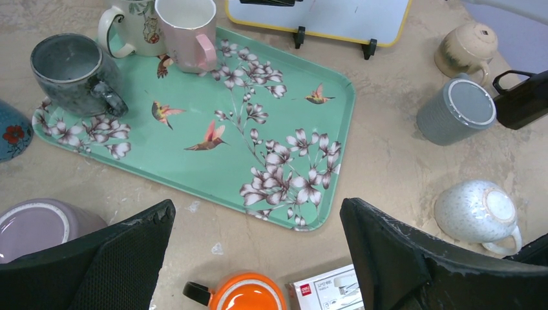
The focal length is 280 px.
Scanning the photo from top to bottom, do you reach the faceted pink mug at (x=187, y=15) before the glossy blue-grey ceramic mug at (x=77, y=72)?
Yes.

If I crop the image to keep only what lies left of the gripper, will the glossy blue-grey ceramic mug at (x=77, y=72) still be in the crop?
Yes.

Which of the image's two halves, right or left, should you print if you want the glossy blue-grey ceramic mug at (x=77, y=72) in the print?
Left.

